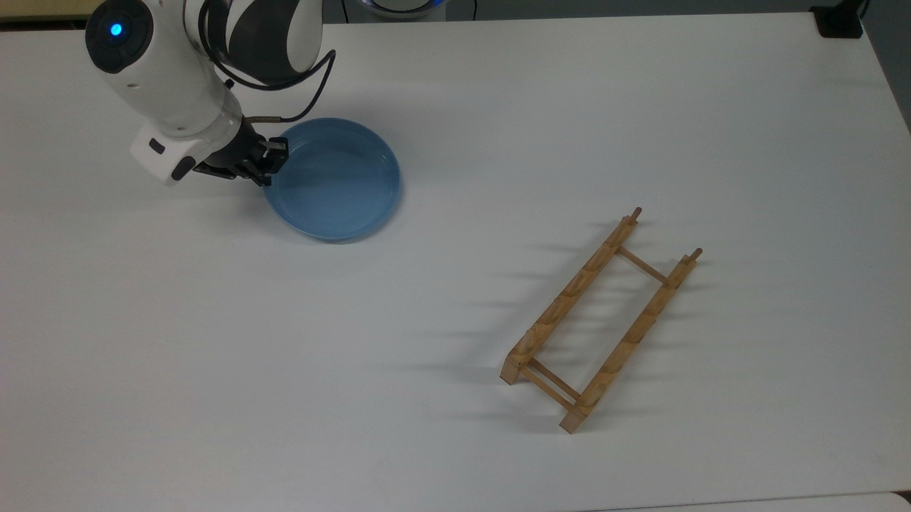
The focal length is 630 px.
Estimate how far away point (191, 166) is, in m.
0.715
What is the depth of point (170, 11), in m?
0.595
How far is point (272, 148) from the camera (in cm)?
81.8
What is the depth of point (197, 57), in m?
0.631
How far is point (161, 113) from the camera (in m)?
0.629
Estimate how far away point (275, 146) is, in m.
0.820
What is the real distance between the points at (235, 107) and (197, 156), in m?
0.069
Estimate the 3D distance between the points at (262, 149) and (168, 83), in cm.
21.0
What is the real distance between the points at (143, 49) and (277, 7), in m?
0.125
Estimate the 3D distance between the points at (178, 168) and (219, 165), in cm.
7.8
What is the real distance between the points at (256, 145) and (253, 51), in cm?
20.3
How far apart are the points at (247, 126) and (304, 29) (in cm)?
19.2
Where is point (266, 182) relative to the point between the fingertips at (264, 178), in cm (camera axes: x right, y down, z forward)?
0.6, 0.7, -1.1
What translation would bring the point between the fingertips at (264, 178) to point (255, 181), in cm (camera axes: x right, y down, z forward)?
-0.7, 0.7, -1.9
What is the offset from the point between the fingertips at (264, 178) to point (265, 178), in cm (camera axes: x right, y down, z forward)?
0.8, 0.3, -2.1
